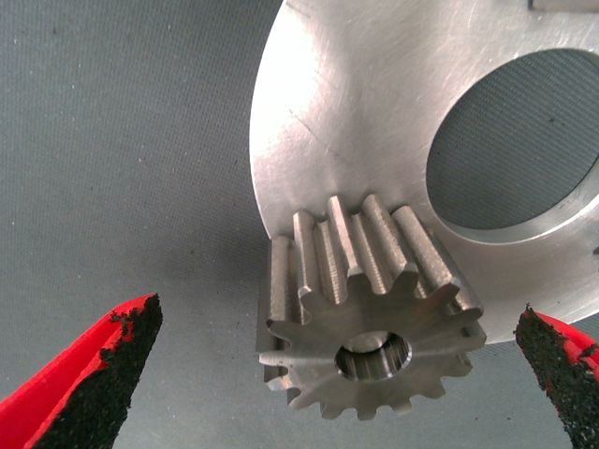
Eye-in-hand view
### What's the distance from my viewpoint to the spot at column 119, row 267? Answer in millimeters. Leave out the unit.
113

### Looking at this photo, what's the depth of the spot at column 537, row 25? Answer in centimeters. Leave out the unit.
7.8

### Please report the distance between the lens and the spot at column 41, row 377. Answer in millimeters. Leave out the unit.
65

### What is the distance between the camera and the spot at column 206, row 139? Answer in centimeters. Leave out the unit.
9.3

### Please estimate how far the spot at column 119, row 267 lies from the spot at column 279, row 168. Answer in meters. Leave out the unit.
0.063

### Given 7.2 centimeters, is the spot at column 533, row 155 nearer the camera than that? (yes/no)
no

